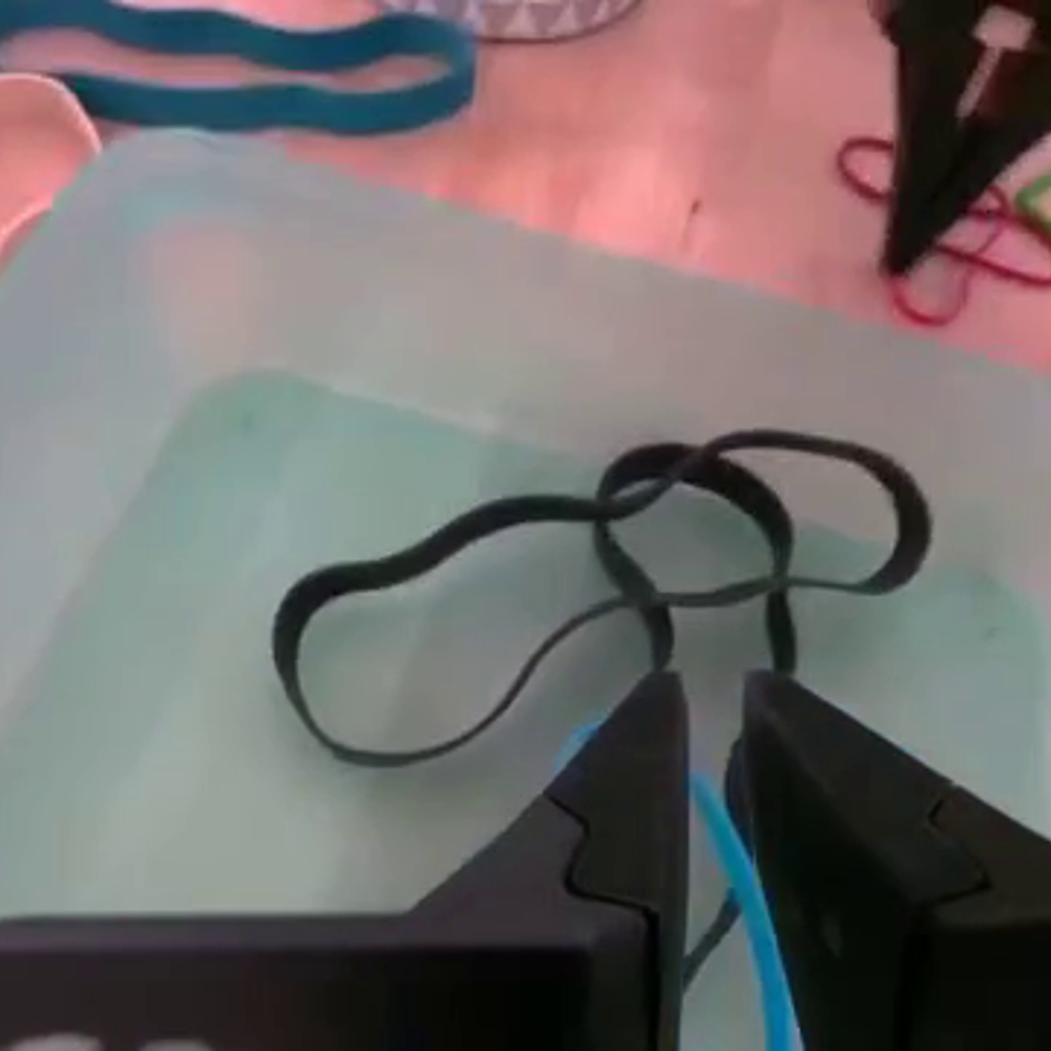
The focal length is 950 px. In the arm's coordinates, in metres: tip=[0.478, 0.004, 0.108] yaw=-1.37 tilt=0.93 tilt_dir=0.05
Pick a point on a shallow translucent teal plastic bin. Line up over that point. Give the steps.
Shallow translucent teal plastic bin: at (278, 360)
Going straight down, the gripper lands at: (576, 892)
Offset right in the picture ≈ -0.084 m
Offset up in the picture ≈ 0.130 m
Picture right, in the arm's axes = (cos(yaw), sin(yaw)) = (cos(-1.37), sin(-1.37)) = (0.199, -0.980)
Picture up, in the arm's axes = (-sin(yaw), cos(yaw)) = (0.980, 0.199)
Move = offset right × picture right + offset up × picture up = -0.084 × (0.199, -0.980) + 0.130 × (0.980, 0.199) = (0.111, 0.108) m
Target = tip + move = (0.478, 0.004) + (0.111, 0.108) = (0.589, 0.112) m
Length of the move = √(0.111² + 0.108²) = 0.155 m
Already lined up (within 0.02 m)? 0.155 ≥ 0.02, so no
